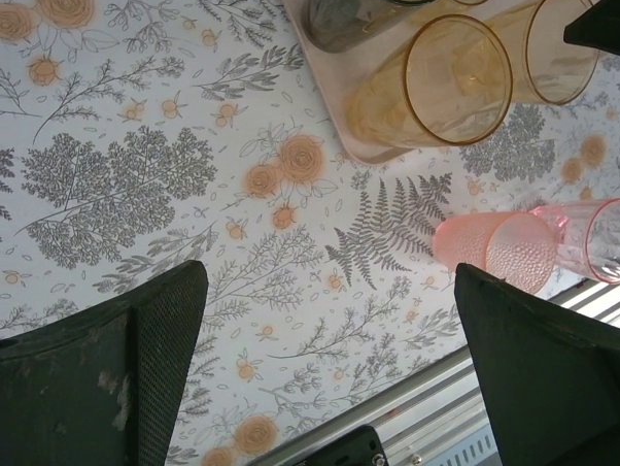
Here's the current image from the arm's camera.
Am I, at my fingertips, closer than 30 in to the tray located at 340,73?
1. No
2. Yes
2
